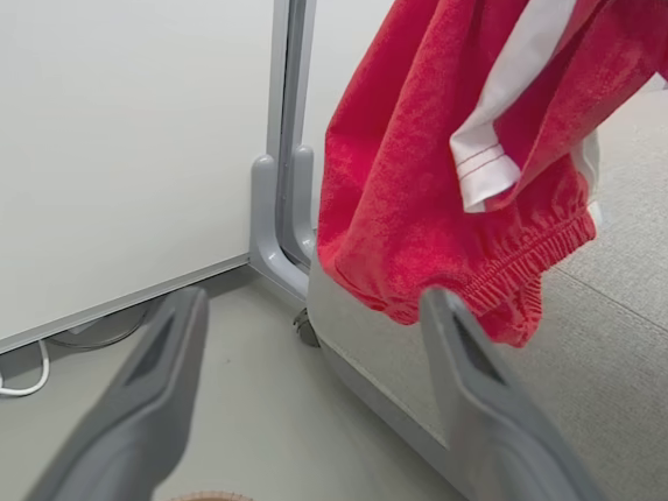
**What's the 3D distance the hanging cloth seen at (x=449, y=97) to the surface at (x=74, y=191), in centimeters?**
Straight line: 57.4 cm.

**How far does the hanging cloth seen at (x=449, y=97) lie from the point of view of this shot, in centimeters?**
Estimated at 19.9 cm.

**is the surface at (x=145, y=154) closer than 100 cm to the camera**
Yes.

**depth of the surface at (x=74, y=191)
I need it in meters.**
0.660 m or so.

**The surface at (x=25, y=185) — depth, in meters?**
The camera is 0.618 m from the surface at (x=25, y=185).

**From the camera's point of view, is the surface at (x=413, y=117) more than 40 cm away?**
No.

